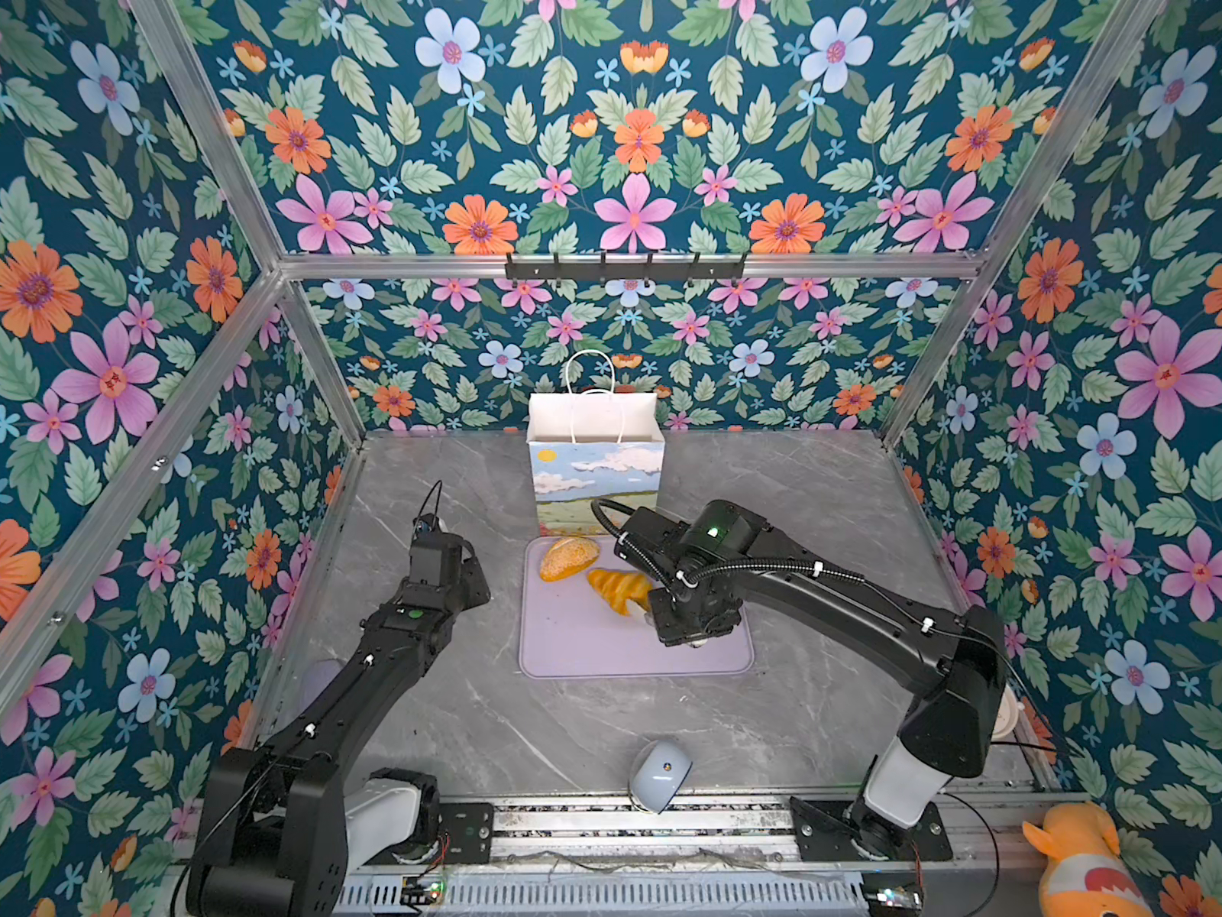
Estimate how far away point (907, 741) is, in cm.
49.0
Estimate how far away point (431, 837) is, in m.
0.685
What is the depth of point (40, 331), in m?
0.575
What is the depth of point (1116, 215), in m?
0.727
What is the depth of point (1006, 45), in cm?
71.9
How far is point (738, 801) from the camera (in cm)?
79.2
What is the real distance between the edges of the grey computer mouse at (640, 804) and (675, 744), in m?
0.086
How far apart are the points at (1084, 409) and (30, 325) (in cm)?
127.2
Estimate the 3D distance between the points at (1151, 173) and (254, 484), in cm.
134.0
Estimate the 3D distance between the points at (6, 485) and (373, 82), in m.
0.644
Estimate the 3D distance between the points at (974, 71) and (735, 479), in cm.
71.1
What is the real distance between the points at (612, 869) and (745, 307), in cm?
92.4
